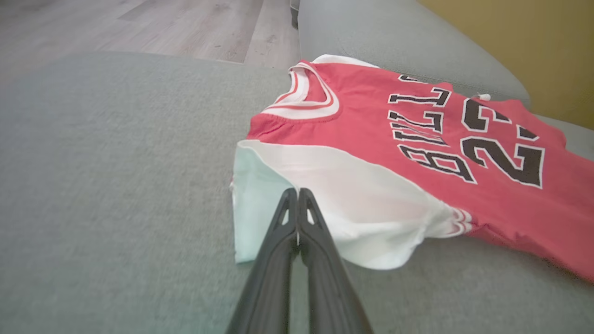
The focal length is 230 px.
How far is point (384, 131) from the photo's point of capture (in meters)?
0.228

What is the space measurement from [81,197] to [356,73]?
29.6 cm

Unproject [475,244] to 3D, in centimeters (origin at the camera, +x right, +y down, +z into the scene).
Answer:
(13.2, 4.9, 16.5)

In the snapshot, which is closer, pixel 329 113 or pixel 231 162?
pixel 231 162

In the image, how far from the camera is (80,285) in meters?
0.111

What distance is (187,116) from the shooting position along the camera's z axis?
8.08 inches

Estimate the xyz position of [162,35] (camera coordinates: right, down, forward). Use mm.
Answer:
(-683, -720, 1111)

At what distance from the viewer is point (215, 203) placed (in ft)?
0.496

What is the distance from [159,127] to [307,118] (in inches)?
5.04

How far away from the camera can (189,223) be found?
14.0cm

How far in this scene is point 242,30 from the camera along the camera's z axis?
131.9 cm

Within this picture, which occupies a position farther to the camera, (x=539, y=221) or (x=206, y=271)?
(x=539, y=221)

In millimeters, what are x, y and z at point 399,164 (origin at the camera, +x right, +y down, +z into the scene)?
(89, -11, 196)

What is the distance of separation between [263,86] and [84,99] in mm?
176

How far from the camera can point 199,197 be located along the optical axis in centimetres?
15.2

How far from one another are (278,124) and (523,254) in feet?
0.713

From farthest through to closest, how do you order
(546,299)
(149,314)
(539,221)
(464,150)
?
1. (464,150)
2. (539,221)
3. (546,299)
4. (149,314)

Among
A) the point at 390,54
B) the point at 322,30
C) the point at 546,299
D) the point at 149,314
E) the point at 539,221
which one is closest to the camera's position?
the point at 149,314

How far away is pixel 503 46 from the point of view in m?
0.704

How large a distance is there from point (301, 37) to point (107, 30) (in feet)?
3.137

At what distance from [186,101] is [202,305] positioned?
0.609 feet

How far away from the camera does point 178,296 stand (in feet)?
0.381
